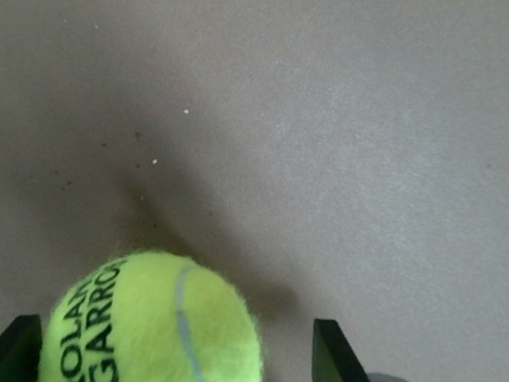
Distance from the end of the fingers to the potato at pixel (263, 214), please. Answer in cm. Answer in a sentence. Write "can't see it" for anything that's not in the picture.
can't see it
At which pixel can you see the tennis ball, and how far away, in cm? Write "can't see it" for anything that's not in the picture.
(151, 349), 11.0 cm
